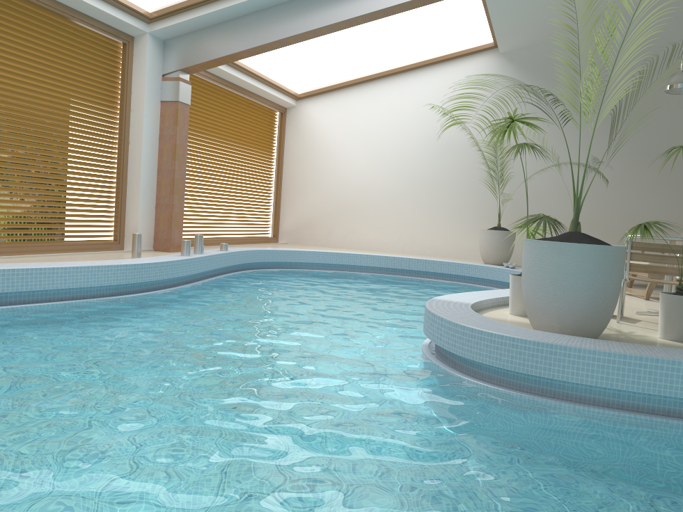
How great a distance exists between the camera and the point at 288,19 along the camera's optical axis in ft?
27.3

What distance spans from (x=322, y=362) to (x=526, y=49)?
395 inches

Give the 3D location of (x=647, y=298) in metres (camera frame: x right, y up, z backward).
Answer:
(3.47, -0.49, -7.00)

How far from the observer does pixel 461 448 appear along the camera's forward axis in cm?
269

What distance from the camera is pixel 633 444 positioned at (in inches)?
114

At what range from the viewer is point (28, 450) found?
7.72 ft

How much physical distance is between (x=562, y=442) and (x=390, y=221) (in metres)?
10.4

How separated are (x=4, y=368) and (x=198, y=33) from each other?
21.5 ft

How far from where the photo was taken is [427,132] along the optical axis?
41.9 ft

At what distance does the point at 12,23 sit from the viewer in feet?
23.1

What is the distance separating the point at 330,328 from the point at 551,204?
808 centimetres

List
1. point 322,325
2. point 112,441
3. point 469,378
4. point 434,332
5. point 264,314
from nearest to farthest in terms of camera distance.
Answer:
point 112,441
point 469,378
point 434,332
point 322,325
point 264,314

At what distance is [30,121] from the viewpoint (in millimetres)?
7413

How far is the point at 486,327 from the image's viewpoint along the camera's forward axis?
3.88 m

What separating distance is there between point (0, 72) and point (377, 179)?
7.70 meters

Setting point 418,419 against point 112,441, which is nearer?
point 112,441

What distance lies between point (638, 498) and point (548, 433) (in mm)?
681

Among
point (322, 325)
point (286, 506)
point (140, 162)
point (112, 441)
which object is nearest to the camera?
point (286, 506)

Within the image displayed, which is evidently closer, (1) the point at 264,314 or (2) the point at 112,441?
(2) the point at 112,441

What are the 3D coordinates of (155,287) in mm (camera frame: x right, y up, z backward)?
(-2067, -352, -6871)

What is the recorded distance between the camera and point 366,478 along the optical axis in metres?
2.31

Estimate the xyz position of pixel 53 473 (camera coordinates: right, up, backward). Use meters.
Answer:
(-1.01, -0.76, -2.17)
